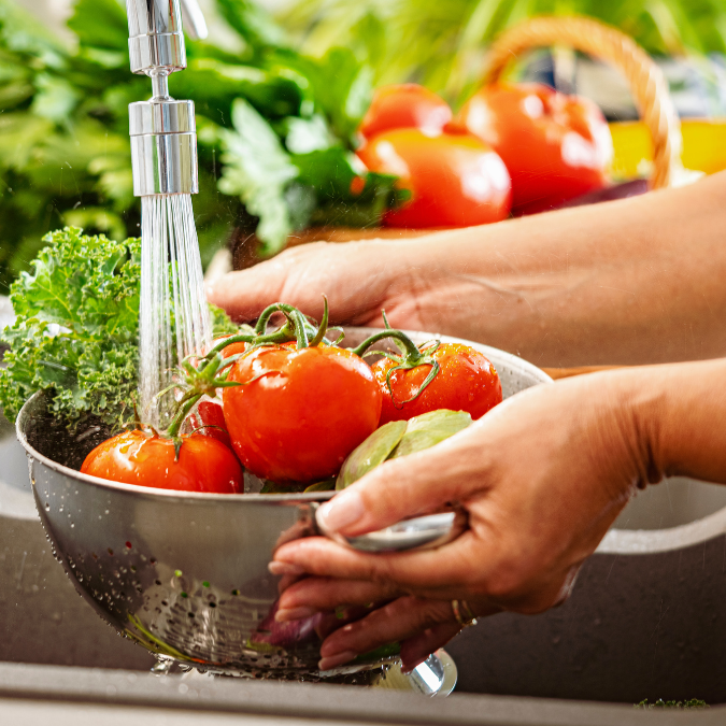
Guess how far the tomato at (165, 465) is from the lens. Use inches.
The tomato at (165, 465) is at a depth of 27.9 inches.

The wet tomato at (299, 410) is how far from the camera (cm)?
The distance between the lens and the wet tomato at (299, 410) is 70.5 centimetres.

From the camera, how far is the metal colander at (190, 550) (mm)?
The camera is separated from the metal colander at (190, 550) by 684 millimetres.

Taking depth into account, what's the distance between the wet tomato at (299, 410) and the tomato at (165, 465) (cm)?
In the real scene, the wet tomato at (299, 410) and the tomato at (165, 465) are separated by 6.2 centimetres, point to point.

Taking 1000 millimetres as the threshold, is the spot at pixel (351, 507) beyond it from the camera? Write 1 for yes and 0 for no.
0

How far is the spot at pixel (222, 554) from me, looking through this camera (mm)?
From where the picture was taken, the spot at pixel (222, 554) is about 684 millimetres away.

